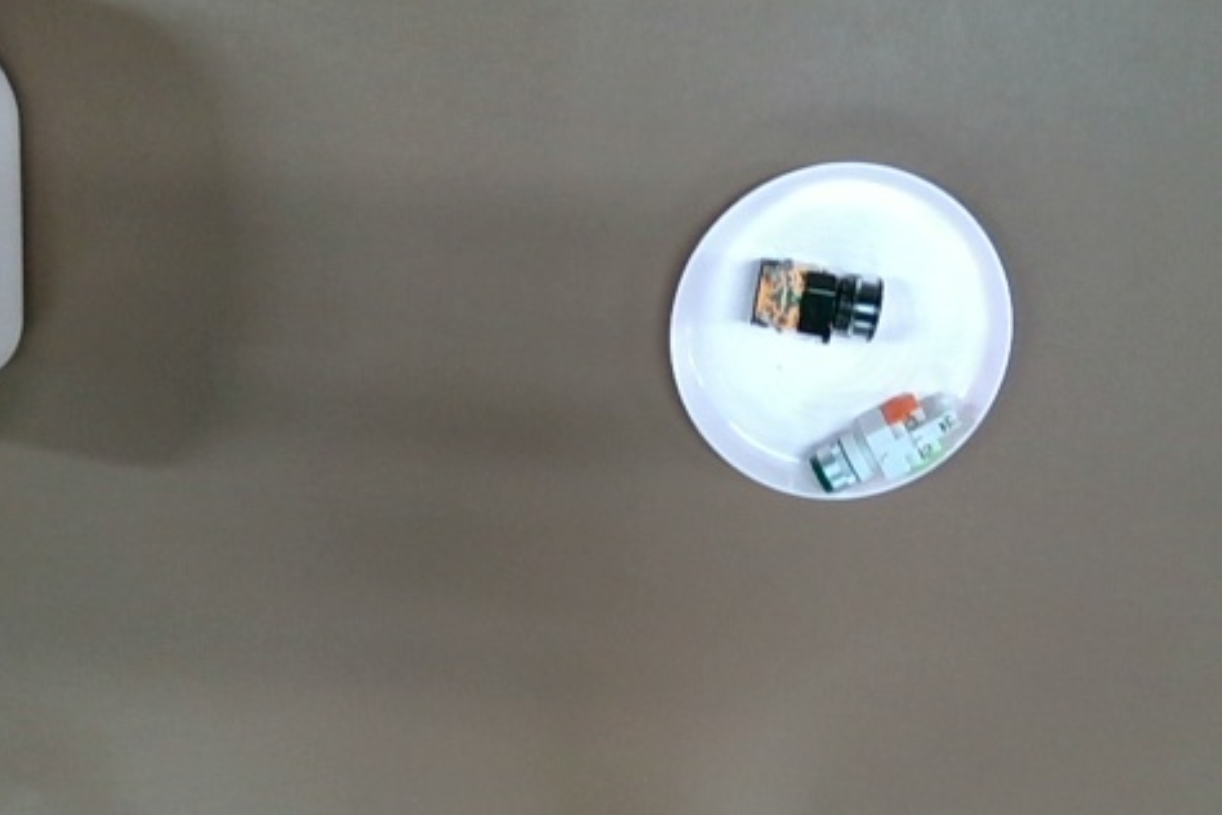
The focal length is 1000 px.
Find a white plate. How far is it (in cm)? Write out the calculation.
Position in the image: (766, 395)
Edge pixels: (671, 331), (1011, 331)
Size in the image = 1011 - 671 = 340 px
Physical size ≈ 18.7 cm
Depth = focal length * physical size / size in the image = 1000 * 18.7 / 340 = 55.0 cm
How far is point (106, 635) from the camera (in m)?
0.648
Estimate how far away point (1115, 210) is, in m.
0.529
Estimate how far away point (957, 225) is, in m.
0.526
